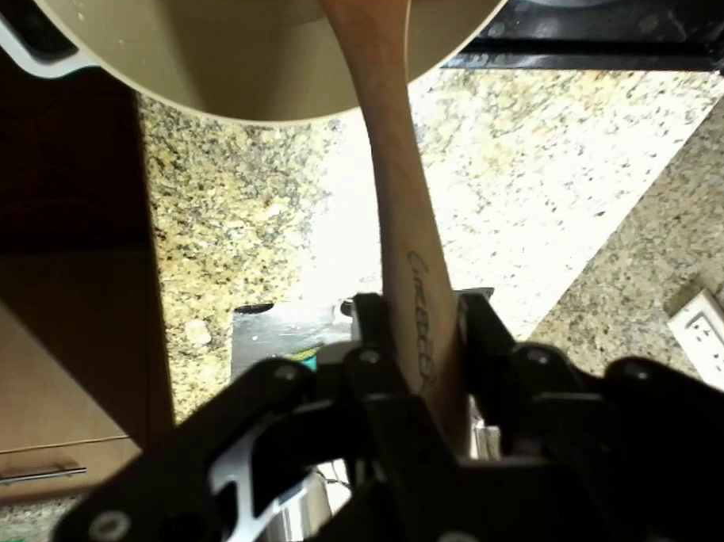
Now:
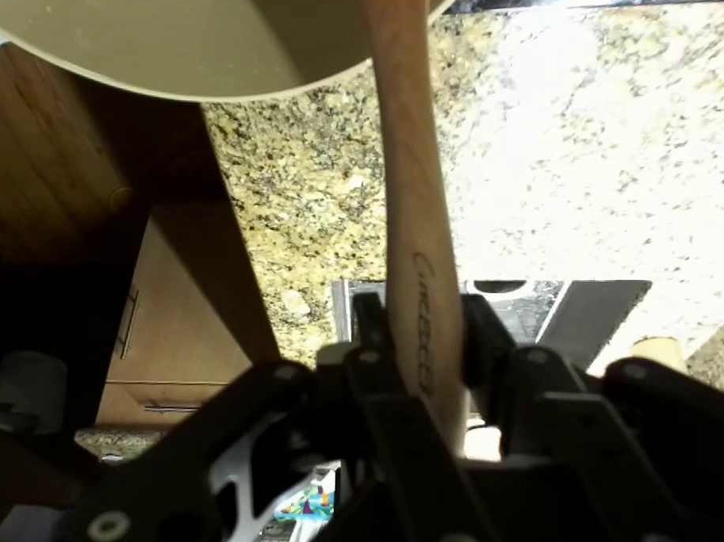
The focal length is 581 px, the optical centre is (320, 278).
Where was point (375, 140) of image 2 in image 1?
[297, 172]
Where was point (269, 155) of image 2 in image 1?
[200, 186]
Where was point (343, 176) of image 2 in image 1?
[265, 204]
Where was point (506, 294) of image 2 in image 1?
hidden
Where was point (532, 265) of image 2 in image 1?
hidden
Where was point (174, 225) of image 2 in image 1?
[4, 280]
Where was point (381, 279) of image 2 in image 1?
[282, 302]
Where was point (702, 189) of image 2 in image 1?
[532, 210]
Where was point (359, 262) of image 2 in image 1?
[265, 286]
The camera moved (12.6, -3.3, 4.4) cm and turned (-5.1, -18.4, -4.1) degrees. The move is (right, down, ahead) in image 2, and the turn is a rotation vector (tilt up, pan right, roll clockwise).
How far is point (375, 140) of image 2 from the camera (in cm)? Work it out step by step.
In image 1: (297, 172)
Lens distortion: small
Corrected for the turn = (297, 172) rotated by (5.1, 18.4, 4.1) degrees = (500, 117)
Shift in x = 500 - 375 = 125 px
Pixels from centre = 500 - 320 = 180 px
Depth = (focal length * move right - pixels from centre * move ahead) / shift = (581 * 12.6 - 180 * 4.4) / 125 = (7320.6 - 792) / 125 = 6528.6 / 125 = 52.2 cm
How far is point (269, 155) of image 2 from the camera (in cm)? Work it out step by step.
In image 1: (200, 186)
Lens distortion: small
Corrected for the turn = (200, 186) rotated by (5.1, 18.4, 4.1) degrees = (397, 131)
Shift in x = 397 - 269 = 128 px
Pixels from centre = 397 - 320 = 77 px
Depth = (focal length * move right - pixels from centre * move ahead) / shift = (581 * 12.6 - 77 * 4.4) / 128 = (7320.6 - 338.8) / 128 = 6981.8 / 128 = 54.5 cm
